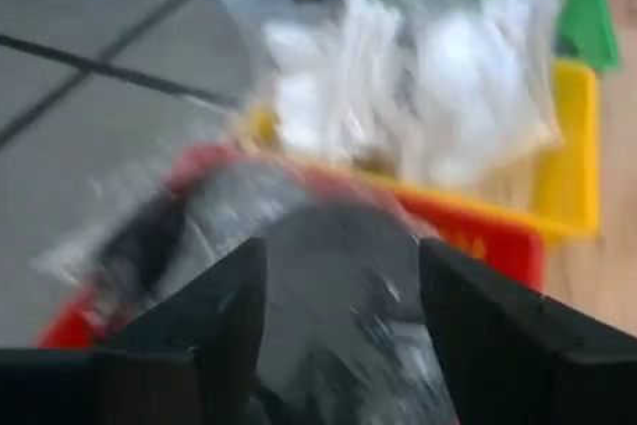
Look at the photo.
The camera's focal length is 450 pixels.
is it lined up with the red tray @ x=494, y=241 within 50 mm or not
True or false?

False

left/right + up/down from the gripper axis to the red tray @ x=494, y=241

62 mm to the right and 28 mm down

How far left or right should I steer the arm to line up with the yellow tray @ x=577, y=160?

109 mm to the right

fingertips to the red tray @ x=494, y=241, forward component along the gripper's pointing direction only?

61 mm

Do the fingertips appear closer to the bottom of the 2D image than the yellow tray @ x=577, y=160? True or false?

True

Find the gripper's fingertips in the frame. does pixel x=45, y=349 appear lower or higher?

Lower

